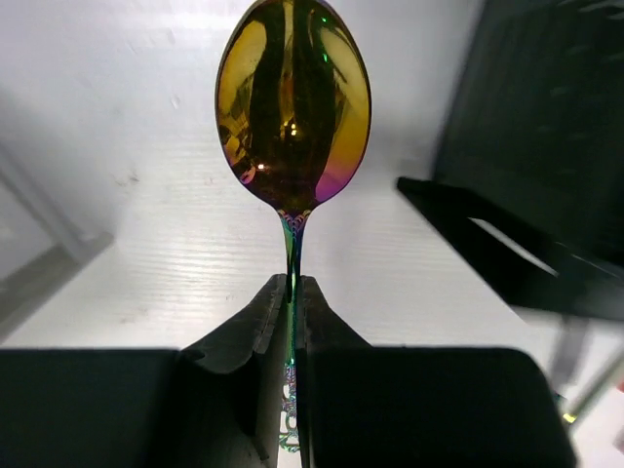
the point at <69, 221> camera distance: 228 millimetres
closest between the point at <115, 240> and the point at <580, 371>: the point at <115, 240>
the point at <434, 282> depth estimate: 252 millimetres
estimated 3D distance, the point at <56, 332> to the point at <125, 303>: 53 millimetres
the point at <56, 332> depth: 251 millimetres
